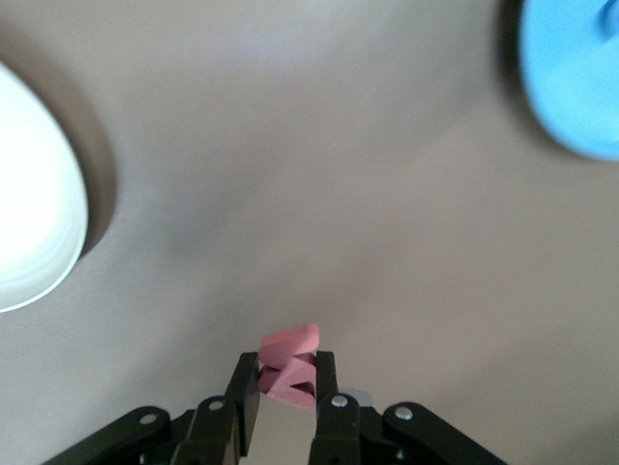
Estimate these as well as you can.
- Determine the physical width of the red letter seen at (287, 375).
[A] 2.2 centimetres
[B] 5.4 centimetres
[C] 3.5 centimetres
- A
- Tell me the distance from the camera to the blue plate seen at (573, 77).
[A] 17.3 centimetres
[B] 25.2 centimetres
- B
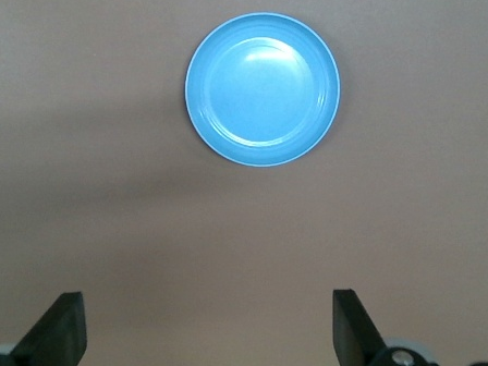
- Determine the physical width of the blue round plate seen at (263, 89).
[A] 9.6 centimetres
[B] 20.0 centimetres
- B
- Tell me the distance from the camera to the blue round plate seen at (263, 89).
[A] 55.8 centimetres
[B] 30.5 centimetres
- A
